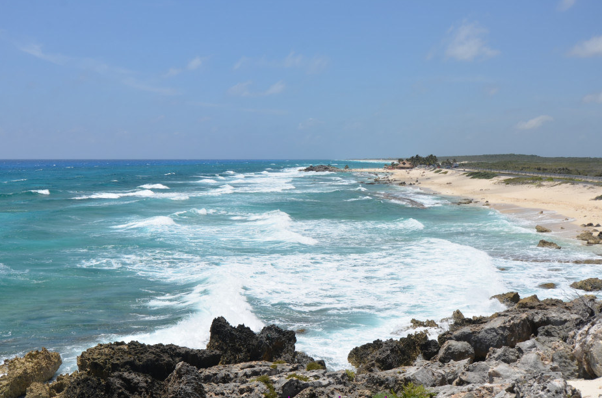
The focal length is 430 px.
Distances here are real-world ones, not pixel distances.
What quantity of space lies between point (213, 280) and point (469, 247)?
15002mm

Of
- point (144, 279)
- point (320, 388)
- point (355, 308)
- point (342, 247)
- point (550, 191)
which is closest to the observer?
point (320, 388)

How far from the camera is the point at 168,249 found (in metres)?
25.2

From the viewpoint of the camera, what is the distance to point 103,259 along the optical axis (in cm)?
2277

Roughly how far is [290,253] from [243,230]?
8.47 meters

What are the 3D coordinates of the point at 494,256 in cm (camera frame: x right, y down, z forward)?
(1066, 316, 2324)

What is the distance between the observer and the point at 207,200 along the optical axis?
5172cm

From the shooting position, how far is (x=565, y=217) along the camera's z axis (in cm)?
3513

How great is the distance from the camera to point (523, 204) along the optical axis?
4522cm

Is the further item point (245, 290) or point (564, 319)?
point (245, 290)

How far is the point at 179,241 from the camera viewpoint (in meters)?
27.4

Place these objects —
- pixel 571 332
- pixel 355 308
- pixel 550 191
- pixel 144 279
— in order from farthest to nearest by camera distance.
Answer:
1. pixel 550 191
2. pixel 144 279
3. pixel 355 308
4. pixel 571 332

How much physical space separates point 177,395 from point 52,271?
1589 centimetres

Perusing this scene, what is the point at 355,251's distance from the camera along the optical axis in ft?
81.1

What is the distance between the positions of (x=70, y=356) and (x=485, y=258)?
19.0 m

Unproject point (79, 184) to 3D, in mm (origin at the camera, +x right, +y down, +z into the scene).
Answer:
(-39734, -2550, 77124)

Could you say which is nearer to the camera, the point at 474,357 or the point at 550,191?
the point at 474,357

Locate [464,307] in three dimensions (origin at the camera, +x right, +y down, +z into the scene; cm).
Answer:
(601, 399, 1553)

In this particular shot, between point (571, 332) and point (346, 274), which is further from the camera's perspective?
point (346, 274)

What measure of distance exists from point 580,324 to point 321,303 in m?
9.03

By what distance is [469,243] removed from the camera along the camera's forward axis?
26.8 m

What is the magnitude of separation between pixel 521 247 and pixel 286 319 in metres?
17.3

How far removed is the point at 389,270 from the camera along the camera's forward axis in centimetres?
2048
